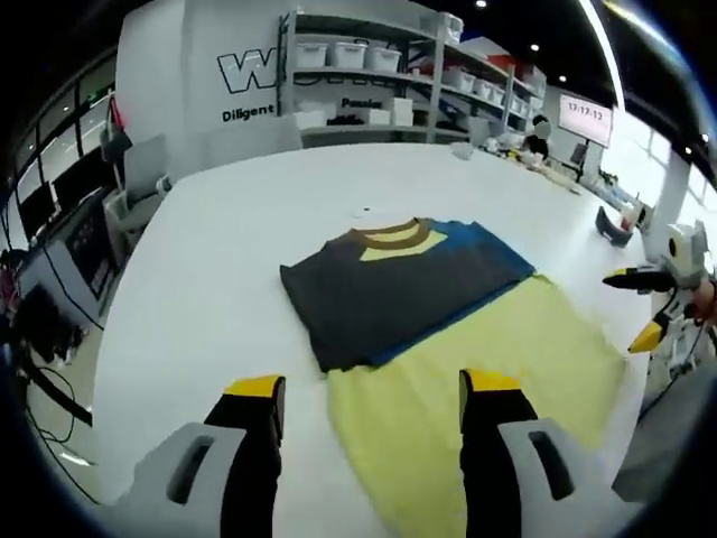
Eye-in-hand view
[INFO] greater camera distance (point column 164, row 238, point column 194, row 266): Point column 164, row 238.
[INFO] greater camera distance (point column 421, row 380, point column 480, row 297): Point column 480, row 297.
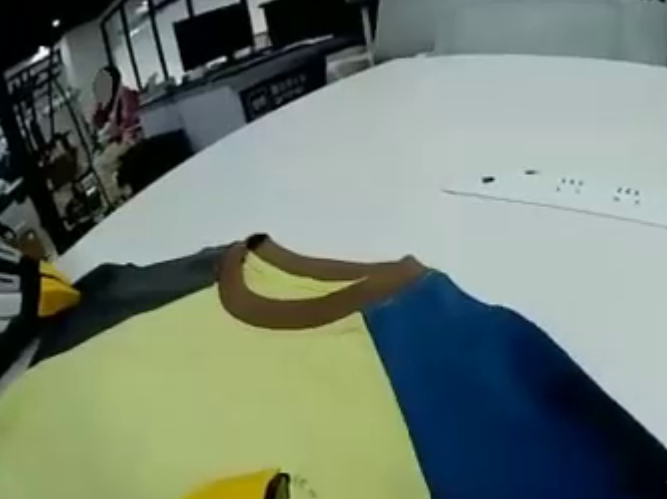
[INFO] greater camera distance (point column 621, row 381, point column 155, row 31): Point column 155, row 31.
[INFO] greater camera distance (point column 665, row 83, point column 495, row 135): Point column 665, row 83.
